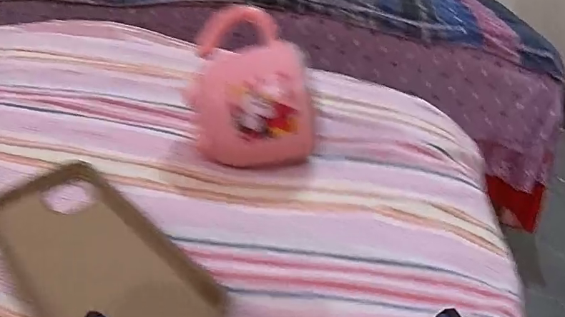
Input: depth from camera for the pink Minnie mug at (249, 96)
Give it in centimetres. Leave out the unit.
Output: 24.9
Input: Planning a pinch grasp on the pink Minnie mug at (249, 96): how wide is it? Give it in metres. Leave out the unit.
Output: 0.073
